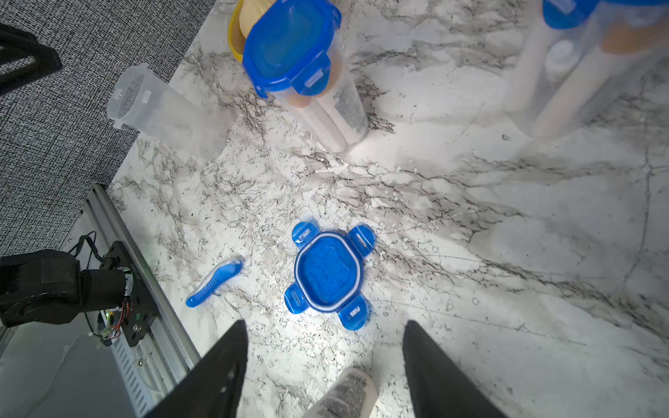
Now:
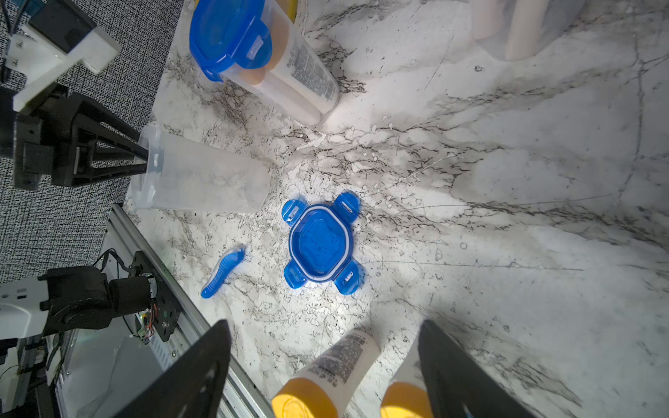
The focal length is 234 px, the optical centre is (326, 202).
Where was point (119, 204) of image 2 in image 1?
[103, 185]
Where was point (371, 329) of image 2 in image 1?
[371, 370]
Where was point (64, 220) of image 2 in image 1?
[36, 193]
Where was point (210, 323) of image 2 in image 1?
[190, 334]
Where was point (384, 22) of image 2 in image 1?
[420, 73]
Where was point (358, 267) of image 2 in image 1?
[366, 303]
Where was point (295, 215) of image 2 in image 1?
[305, 237]
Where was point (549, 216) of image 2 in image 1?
[560, 287]
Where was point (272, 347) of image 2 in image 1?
[258, 373]
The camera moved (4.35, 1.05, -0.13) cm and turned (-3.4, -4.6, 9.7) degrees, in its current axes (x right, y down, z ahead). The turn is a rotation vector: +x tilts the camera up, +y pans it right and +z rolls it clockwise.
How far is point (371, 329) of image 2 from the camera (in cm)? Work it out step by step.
Match in image 1: (371, 370)
Lens distortion: small, but non-square pixels can throw off triangulation
Depth by eye ≈ 24.4 cm
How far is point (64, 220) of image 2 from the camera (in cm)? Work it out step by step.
Match in image 1: (36, 193)
Lens distortion: small
Corrected for the turn = (36, 193) rotated by (3.4, 4.6, -9.7) degrees = (81, 224)
Disparity in x = 81 - 64 = 17 px
Pixels from centre = 81 - 326 = -245 px
Depth = (focal length · move right - pixels from centre · move ahead) / disparity = (234 · 4.35 - (-245) · (-0.13)) / 17 = (1017.9 - 31.85) / 17 = 986.05 / 17 = 58.0 cm
